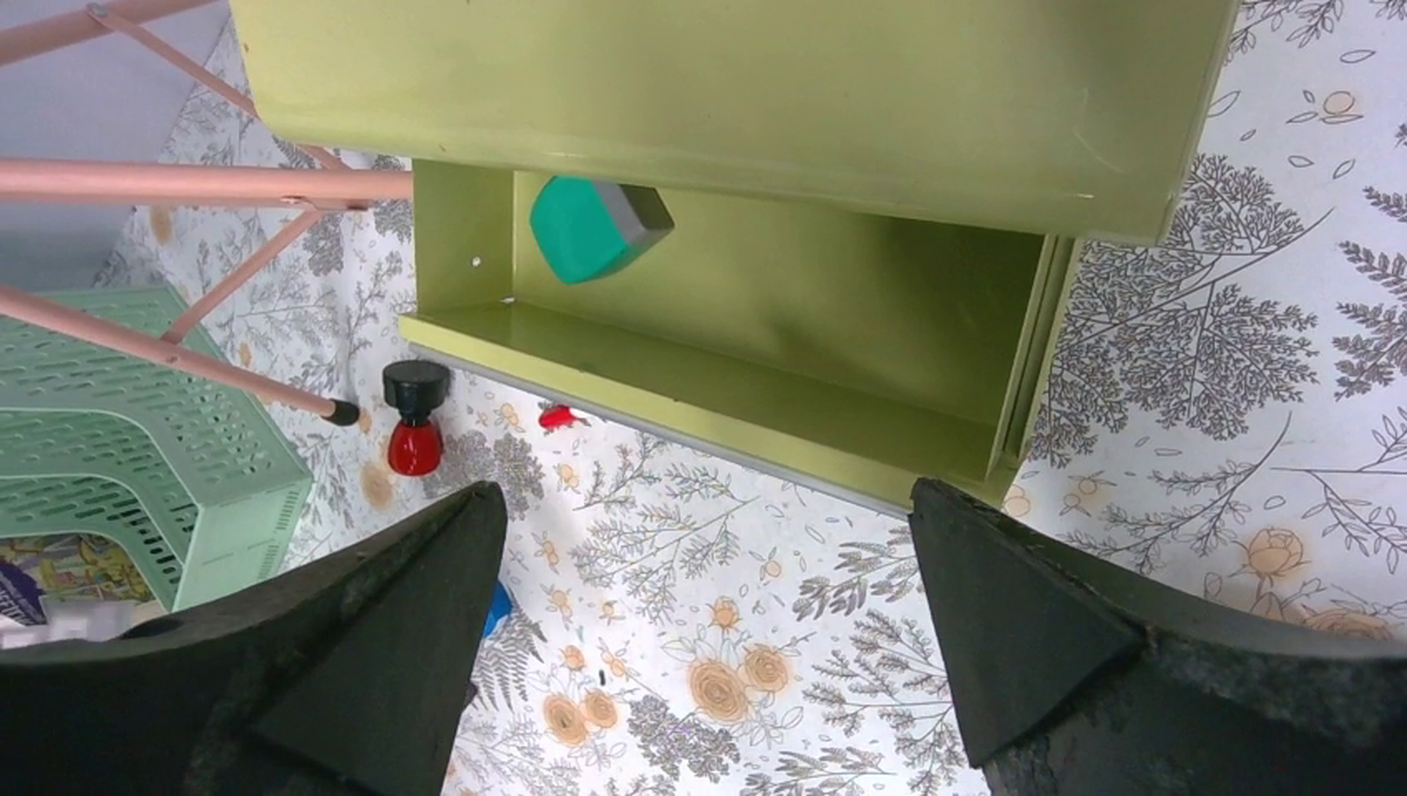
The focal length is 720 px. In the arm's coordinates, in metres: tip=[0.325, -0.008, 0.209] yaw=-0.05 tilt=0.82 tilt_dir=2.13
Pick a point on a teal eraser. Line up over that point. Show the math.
Teal eraser: pixel (598, 219)
Where the gripper would land: (895, 388)
Offset right in the image ≈ -0.112 m
Offset up in the image ≈ 0.059 m
Image right, in the arm's axes = (cos(yaw), sin(yaw)) = (cos(-0.05), sin(-0.05)) = (0.999, -0.050)
Image up, in the arm's axes = (-sin(yaw), cos(yaw)) = (0.050, 0.999)
Move = offset right * image right + offset up * image up = -0.112 * (0.999, -0.050) + 0.059 * (0.050, 0.999) = (-0.109, 0.065) m
Goal = tip + move = (0.325, -0.008) + (-0.109, 0.065) = (0.216, 0.057) m
Distance to move = sqrt((-0.109)^2 + 0.065^2) = 0.127 m
Lined up already (within 0.02 m)? 0.127 >= 0.02, so no
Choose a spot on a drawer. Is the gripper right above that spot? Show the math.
Drawer: pixel (818, 339)
Where the gripper would land: (895, 388)
Offset right in the image ≈ -0.030 m
Offset up in the image ≈ 0.016 m
Image right, in the arm's axes = (cos(yaw), sin(yaw)) = (cos(-0.05), sin(-0.05)) = (0.999, -0.050)
Image up, in the arm's axes = (-sin(yaw), cos(yaw)) = (0.050, 0.999)
Move = offset right * image right + offset up * image up = -0.030 * (0.999, -0.050) + 0.016 * (0.050, 0.999) = (-0.029, 0.017) m
Goal = tip + move = (0.325, -0.008) + (-0.029, 0.017) = (0.296, 0.009) m
Distance to move = sqrt((-0.029)^2 + 0.017^2) = 0.034 m
Lined up (within 0.02 m)? 0.034 >= 0.02, so no
